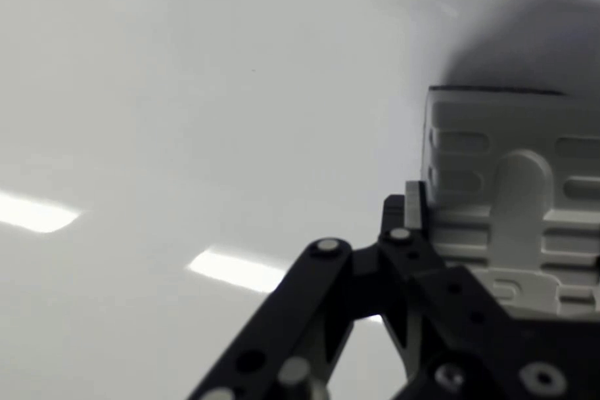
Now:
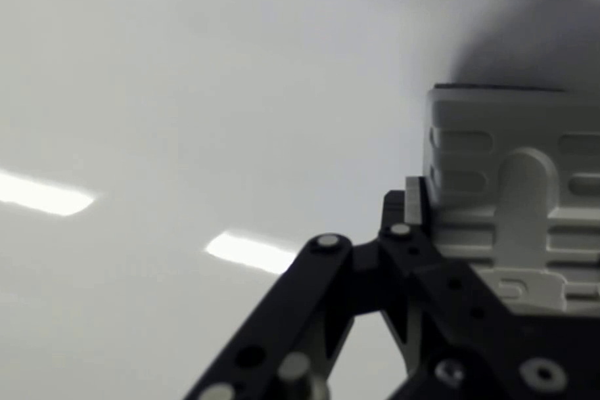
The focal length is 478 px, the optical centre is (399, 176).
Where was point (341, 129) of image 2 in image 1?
[287, 224]
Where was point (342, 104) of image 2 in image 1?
[287, 204]
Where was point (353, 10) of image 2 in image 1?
[293, 128]
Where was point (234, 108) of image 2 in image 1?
[190, 204]
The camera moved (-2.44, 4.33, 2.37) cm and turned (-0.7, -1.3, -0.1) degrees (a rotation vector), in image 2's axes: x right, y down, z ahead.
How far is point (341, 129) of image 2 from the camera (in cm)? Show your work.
In image 1: (287, 224)
Lens distortion: small
Without the rotation = (287, 224) rotated by (0.7, 1.3, 0.1) degrees = (298, 218)
Parallax in y = 218 − 129 = 89 px
Pixels from centre = 218 − 176 = 42 px
Depth = (focal length × move down − pixels from centre × move ahead) ÷ parallax = (478 × 4.33 − 42 × 2.37) ÷ 89 = (2069.74 − 99.54) ÷ 89 = 1970.2 ÷ 89 = 22.1 cm
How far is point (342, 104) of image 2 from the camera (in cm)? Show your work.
In image 1: (287, 204)
Lens distortion: small
Without the rotation = (287, 204) rotated by (0.7, 1.3, 0.1) degrees = (298, 198)
Parallax in y = 198 − 104 = 94 px
Pixels from centre = 198 − 176 = 22 px
Depth = (focal length × move down − pixels from centre × move ahead) ÷ parallax = (478 × 4.33 − 22 × 2.37) ÷ 94 = (2069.74 − 52.14) ÷ 94 = 2017.6 ÷ 94 = 21.5 cm
